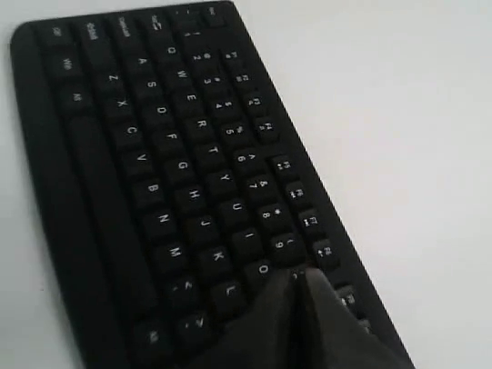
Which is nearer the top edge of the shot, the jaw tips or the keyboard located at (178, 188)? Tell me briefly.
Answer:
The keyboard located at (178, 188) is closer to the top edge than the jaw tips.
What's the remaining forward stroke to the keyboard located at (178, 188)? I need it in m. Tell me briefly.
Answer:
0.127 m or so.
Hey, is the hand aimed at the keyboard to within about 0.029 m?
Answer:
No.
